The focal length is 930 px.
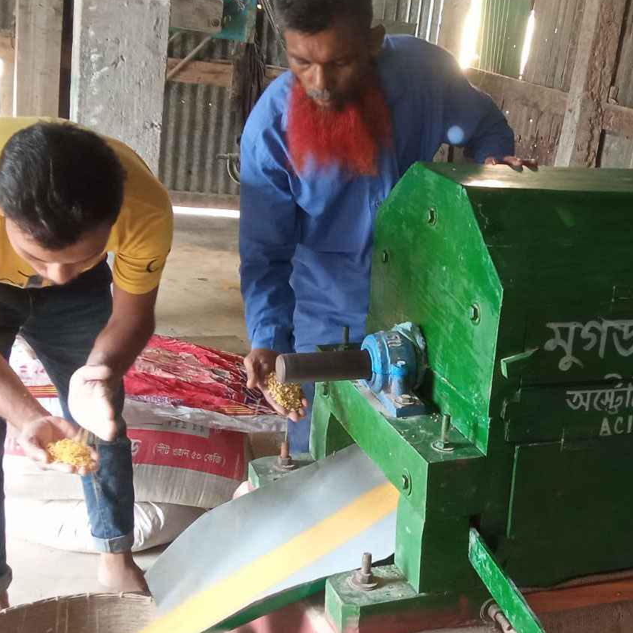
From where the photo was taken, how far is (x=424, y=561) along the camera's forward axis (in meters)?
1.37

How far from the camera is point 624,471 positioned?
1425mm

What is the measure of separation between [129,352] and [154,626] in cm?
63

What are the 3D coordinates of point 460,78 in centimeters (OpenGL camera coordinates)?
(39, 64, -251)

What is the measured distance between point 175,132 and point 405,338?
219 inches

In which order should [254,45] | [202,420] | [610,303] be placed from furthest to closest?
[254,45], [202,420], [610,303]

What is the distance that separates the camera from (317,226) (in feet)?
7.81

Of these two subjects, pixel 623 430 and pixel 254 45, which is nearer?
pixel 623 430

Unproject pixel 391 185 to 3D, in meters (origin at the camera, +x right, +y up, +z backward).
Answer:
(0.19, 0.33, -2.37)

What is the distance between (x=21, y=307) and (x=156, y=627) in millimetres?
806

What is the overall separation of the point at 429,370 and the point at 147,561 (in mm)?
1460

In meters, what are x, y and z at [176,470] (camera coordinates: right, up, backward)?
(-0.41, -0.45, -2.71)

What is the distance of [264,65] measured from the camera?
6.58 m

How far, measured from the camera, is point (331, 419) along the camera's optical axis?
5.94 ft

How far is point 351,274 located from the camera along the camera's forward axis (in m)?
2.42

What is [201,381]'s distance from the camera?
2.95 m

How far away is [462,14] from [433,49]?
4.30 m

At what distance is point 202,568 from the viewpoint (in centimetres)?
163

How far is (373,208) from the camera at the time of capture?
7.74 feet

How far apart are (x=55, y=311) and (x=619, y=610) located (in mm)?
1359

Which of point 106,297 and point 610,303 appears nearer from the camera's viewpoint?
point 610,303

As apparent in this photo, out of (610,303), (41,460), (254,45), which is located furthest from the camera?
(254,45)

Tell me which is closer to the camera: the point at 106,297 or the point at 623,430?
the point at 623,430
